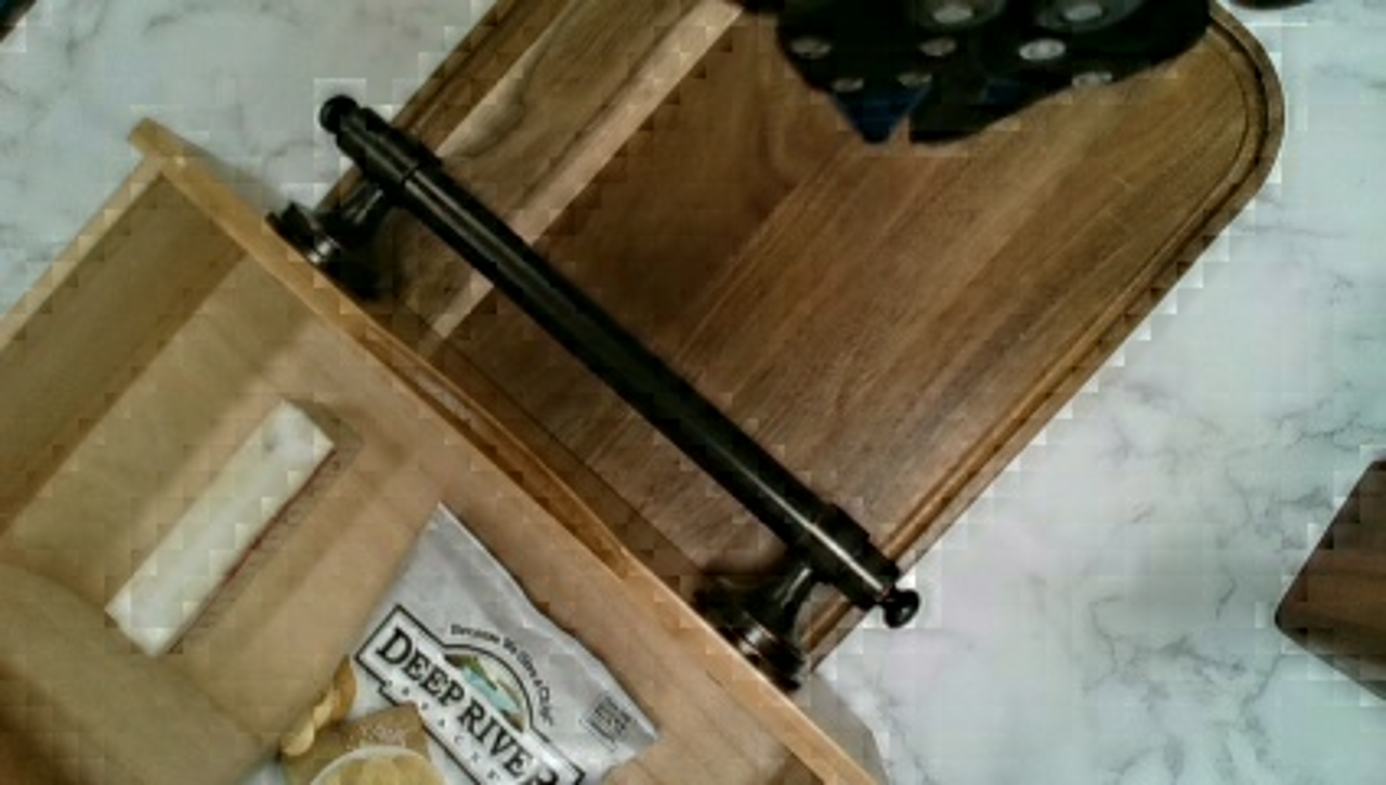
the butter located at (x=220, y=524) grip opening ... 2.9cm
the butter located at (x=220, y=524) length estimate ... 12.0cm
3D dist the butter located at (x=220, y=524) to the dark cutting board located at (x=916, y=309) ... 30.7cm
